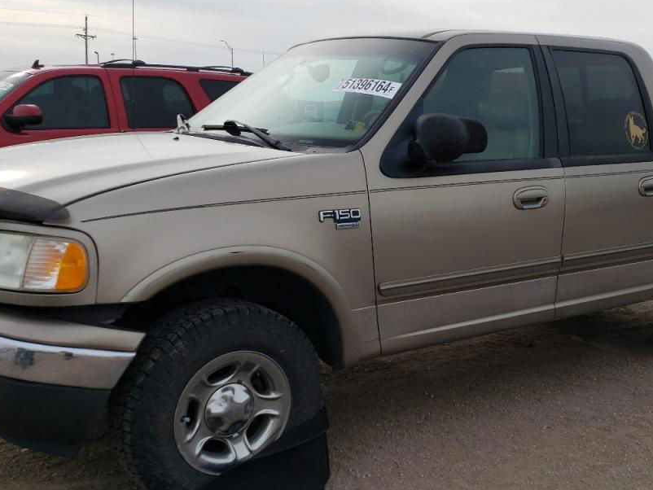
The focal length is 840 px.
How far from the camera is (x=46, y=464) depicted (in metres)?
3.86

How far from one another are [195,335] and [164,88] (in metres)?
5.62

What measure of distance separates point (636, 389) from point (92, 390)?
3.27 m

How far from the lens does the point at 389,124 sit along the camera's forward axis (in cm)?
375

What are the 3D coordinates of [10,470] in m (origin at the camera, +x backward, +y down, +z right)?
(-3.79, 1.00, -1.39)

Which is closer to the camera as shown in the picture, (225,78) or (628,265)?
(628,265)

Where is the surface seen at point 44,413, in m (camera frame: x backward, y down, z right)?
(-3.01, 0.59, -0.99)

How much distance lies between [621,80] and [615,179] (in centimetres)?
64

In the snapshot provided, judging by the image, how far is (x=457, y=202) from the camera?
152 inches

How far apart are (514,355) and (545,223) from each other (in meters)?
1.59

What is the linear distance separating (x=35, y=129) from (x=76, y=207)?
537 centimetres

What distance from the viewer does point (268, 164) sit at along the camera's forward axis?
345 cm

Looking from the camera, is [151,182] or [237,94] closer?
[151,182]

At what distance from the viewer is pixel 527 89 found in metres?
4.27

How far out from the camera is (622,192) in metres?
4.47

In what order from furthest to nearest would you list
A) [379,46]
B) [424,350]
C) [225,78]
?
[225,78] > [424,350] > [379,46]

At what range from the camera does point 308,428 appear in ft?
11.7

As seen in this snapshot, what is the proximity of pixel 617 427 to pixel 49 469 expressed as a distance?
2.80 meters

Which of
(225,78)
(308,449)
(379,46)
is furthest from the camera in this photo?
(225,78)

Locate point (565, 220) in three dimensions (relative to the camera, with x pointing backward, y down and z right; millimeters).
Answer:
(-4247, -128, 1227)

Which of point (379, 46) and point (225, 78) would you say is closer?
point (379, 46)

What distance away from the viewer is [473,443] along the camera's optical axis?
4093mm

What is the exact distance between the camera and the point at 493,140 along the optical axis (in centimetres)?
408
